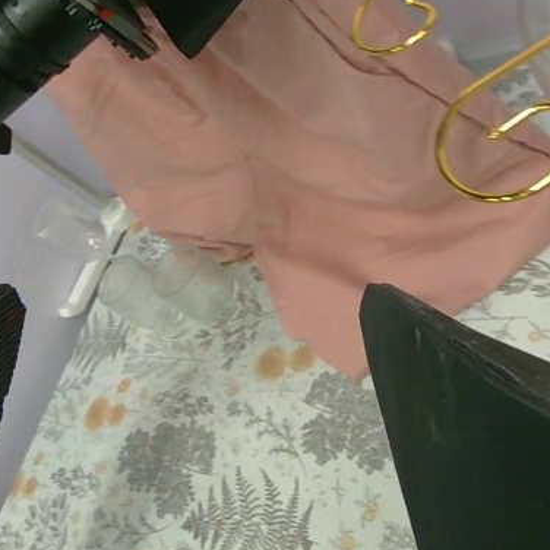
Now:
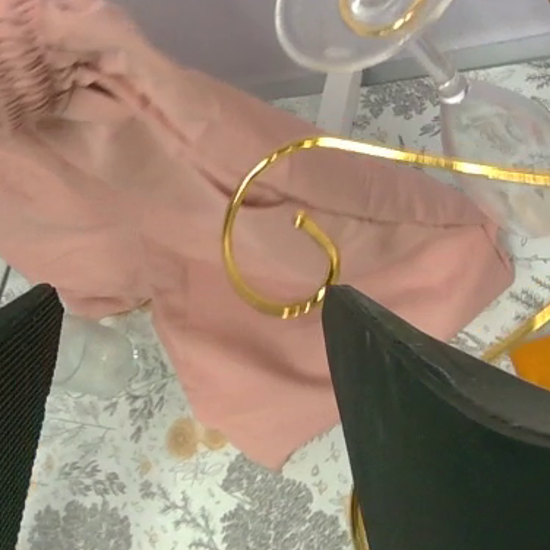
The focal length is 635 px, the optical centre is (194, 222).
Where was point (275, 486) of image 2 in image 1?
[355, 396]
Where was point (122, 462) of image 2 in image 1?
[212, 388]
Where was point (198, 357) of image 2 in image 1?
[294, 279]
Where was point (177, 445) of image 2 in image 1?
[265, 370]
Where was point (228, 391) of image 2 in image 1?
[320, 306]
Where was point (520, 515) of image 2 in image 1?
on the gripper
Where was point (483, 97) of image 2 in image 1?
out of view
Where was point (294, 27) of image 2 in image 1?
out of view
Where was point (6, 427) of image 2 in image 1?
on the gripper
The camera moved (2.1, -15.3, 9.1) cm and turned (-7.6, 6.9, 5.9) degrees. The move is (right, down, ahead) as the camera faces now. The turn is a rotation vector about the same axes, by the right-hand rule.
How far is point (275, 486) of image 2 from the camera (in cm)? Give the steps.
In image 1: (355, 396)
Lens distortion: small
Without the rotation = (355, 396) rotated by (7.6, -6.9, -5.9) degrees = (285, 293)
Shift in y = 293 − 486 = -193 px
Pixels from centre = 293 − 222 = 71 px
Depth = (focal length × move down − pixels from centre × move ahead) ÷ shift = (635 × (-15.3) − 71 × 9.1) ÷ (-193) = (-9715.5 − 646.1) ÷ (-193) = -10361.6 ÷ (-193) = 53.7 cm
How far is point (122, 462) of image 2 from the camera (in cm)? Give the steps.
In image 1: (212, 388)
Lens distortion: small
Without the rotation = (212, 388) rotated by (7.6, -6.9, -5.9) degrees = (148, 302)
Shift in y = 302 − 462 = -160 px
Pixels from centre = 302 − 222 = 80 px
Depth = (focal length × move down − pixels from centre × move ahead) ÷ shift = (635 × (-15.3) − 80 × 9.1) ÷ (-160) = (-9715.5 − 728) ÷ (-160) = -10443.5 ÷ (-160) = 65.3 cm
